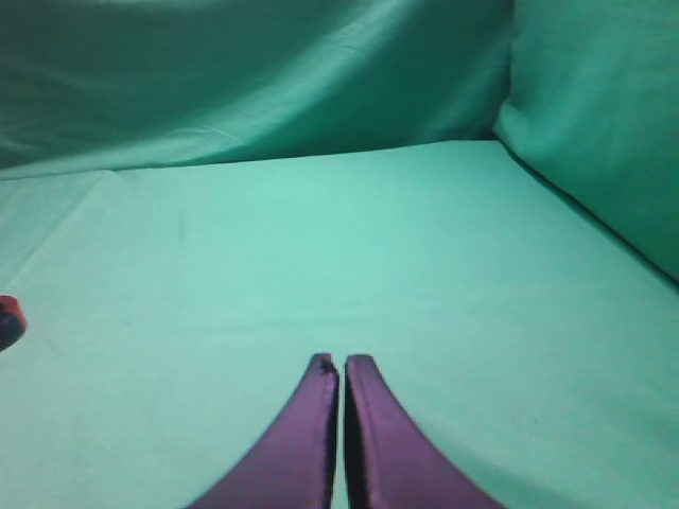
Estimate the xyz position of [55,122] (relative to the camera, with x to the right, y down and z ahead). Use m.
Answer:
(-0.391, -0.154, 0.718)

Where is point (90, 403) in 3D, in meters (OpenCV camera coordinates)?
(-0.159, 0.106, 0.332)

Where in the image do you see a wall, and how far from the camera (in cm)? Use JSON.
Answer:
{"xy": [594, 116], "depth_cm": 47.5}

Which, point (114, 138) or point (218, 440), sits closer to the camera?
point (218, 440)

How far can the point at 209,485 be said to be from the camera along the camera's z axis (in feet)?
0.898

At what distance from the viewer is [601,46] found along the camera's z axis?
455 millimetres

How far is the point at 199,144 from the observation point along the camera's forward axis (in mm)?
725

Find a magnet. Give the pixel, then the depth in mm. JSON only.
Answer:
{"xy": [7, 317], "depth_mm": 398}

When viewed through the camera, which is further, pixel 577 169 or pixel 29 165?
pixel 29 165

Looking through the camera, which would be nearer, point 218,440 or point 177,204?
point 218,440

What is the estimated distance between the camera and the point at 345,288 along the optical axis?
0.422m

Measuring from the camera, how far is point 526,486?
0.854 feet

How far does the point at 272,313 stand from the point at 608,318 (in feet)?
0.793

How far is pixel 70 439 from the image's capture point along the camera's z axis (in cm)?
30.8

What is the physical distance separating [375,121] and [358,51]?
0.313 ft

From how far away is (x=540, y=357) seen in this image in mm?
337

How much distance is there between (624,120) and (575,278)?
0.139 m

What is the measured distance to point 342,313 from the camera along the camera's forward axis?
39.4 cm

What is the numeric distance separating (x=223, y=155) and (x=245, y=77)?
4.32 inches
